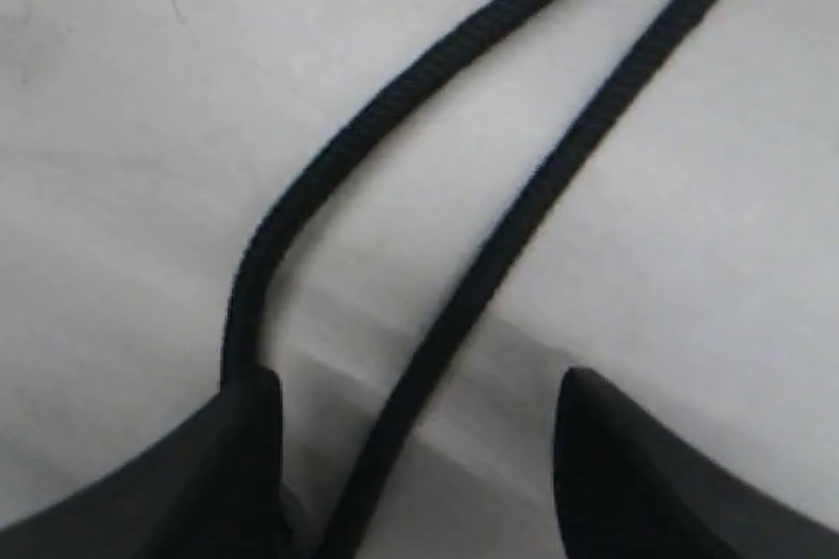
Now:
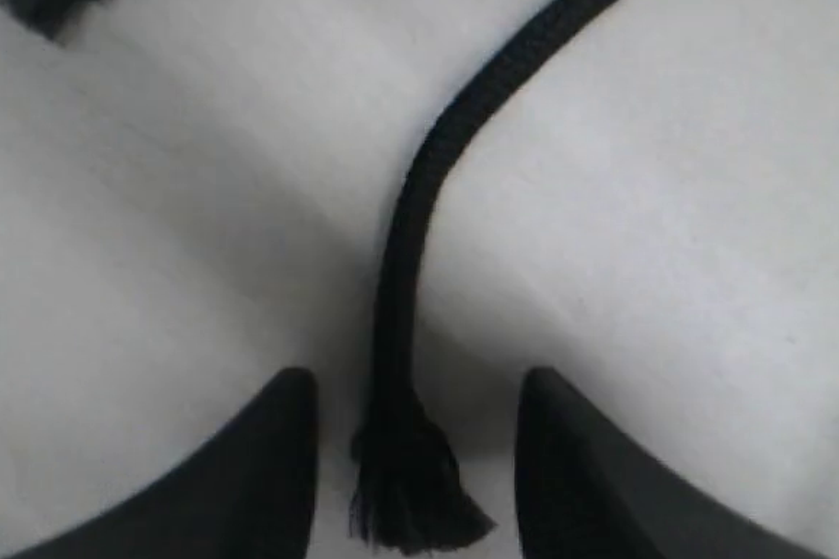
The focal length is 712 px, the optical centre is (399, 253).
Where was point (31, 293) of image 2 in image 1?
out of view
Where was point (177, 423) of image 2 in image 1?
out of view
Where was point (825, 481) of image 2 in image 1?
out of view
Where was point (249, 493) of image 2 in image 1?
on the gripper
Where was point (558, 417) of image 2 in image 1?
on the gripper
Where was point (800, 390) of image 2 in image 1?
out of view
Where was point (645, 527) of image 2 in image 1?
on the gripper
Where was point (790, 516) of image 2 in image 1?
out of view
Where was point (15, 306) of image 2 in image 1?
out of view
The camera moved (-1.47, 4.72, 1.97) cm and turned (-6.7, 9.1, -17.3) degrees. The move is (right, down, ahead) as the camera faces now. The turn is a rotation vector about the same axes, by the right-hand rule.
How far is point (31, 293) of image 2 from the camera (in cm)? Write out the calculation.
Same point in image 1: out of view, so can't triangulate
Depth ~ 13.5 cm
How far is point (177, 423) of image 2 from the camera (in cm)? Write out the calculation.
Same point in image 1: out of view, so can't triangulate
Depth ~ 13.7 cm
